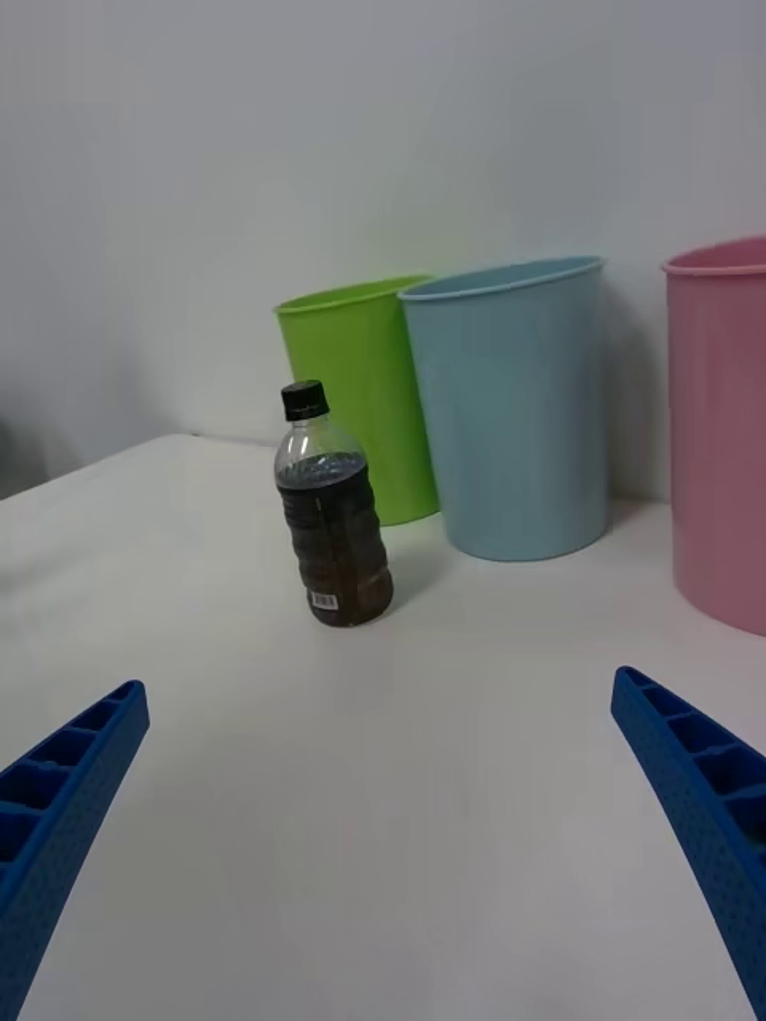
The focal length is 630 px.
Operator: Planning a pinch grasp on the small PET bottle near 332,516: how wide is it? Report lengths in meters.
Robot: 0.064
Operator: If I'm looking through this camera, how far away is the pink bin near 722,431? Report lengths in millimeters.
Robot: 356
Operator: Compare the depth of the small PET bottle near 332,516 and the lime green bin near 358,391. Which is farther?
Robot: lime green bin
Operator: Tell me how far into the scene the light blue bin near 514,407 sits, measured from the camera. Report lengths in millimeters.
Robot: 463
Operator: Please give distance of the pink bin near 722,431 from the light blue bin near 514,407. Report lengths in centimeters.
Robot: 14.7
